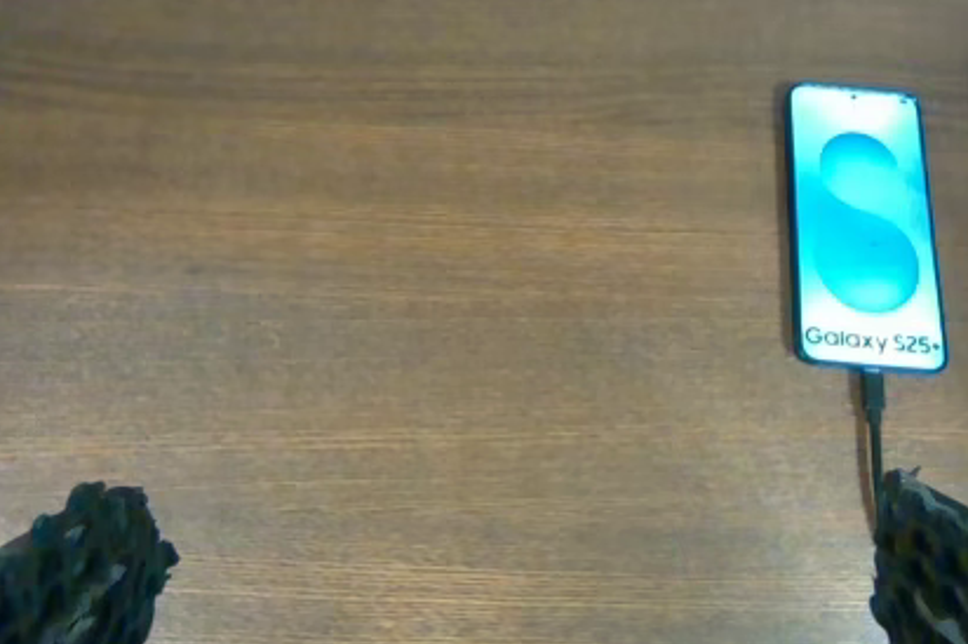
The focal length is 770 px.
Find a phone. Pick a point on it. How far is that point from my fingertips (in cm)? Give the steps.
Where the fingertips would meet: at (515, 527), depth ≈ 9.5 cm
Phone: at (868, 304), depth ≈ 37.9 cm
Forward = object depth - fingertip depth = 37.9 - 9.5 = 28.4 cm
Right of the fingertips ≈ 17.3 cm
Down from the fingertips ≈ -1.0 cm
Straight-line distance = √(forward² + right² + down²) = √(28.4² + 17.3² + (-1.0)²) = 33.3 cm
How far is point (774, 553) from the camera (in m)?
0.345
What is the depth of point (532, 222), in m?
0.390
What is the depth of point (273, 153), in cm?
39.2
